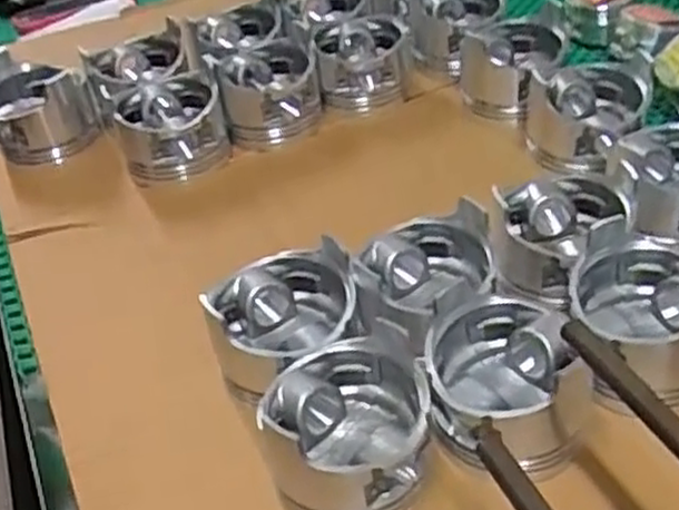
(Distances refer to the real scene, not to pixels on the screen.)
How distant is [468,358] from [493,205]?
10.0cm

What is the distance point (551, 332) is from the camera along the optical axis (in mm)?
475

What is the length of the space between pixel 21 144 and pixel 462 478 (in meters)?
0.509

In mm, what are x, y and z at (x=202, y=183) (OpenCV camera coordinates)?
(-115, -60, 710)

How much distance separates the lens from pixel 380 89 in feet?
2.563

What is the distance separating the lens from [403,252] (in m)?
0.551

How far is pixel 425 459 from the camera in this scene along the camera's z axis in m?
0.449

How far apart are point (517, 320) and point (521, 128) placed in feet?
0.912

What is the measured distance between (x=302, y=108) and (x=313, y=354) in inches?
13.24

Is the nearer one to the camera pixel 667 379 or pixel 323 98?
pixel 667 379

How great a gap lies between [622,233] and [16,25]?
3.343ft

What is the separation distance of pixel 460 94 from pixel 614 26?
0.313 metres

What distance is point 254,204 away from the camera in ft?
2.311

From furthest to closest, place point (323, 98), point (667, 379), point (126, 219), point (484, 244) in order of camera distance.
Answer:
point (323, 98), point (126, 219), point (484, 244), point (667, 379)

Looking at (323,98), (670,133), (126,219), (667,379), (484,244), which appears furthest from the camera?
(323,98)

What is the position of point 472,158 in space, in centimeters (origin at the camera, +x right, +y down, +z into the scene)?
(11.5, -8.3, 72.5)

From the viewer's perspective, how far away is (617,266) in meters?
0.513

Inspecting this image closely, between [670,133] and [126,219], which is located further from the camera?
[126,219]

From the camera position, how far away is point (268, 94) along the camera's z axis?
74.0 centimetres

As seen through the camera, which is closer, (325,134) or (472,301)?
(472,301)

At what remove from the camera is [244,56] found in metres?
0.798

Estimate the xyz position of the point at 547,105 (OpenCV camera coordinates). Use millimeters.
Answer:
(159, -114, 641)

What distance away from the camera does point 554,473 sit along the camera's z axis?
45.4cm
